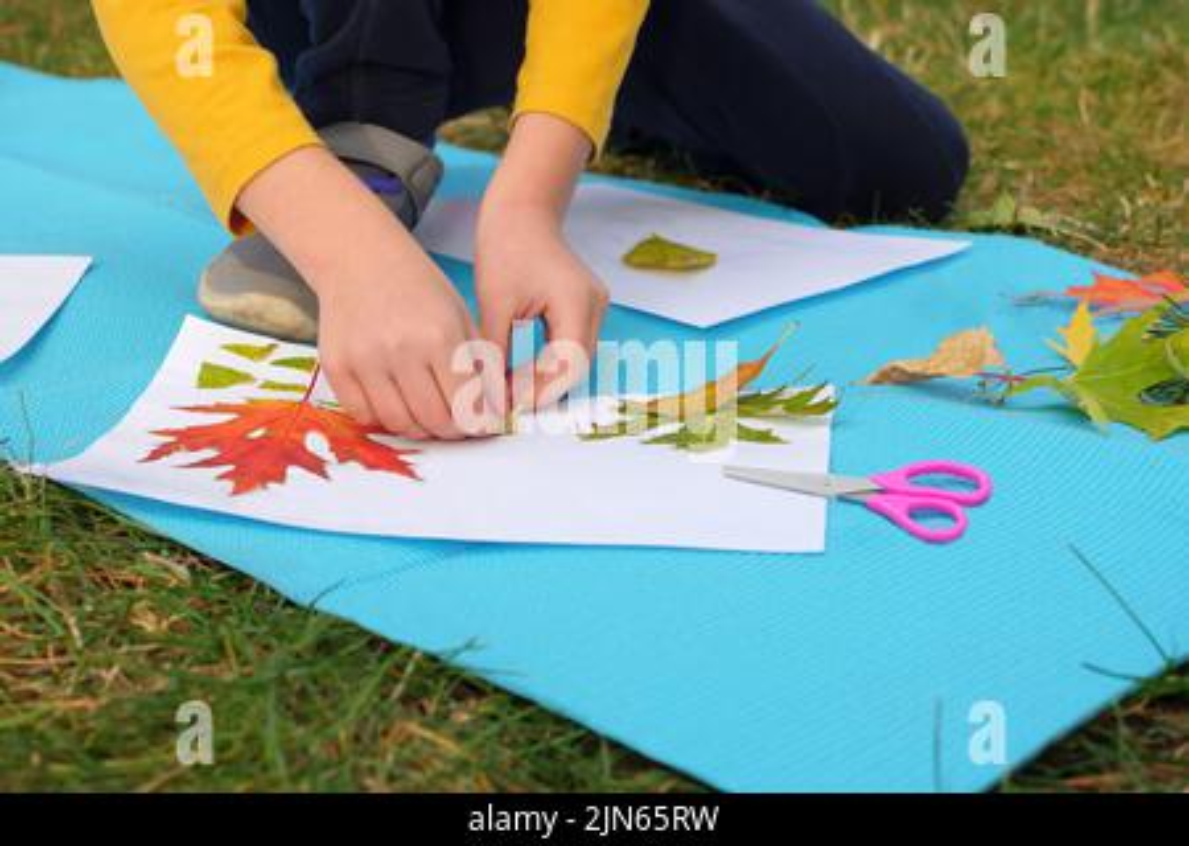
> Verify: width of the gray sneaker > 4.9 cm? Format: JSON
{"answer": true}
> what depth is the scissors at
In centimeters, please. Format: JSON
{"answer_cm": 93.5}
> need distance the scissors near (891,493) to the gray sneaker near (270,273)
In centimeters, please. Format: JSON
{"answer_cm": 30.8}
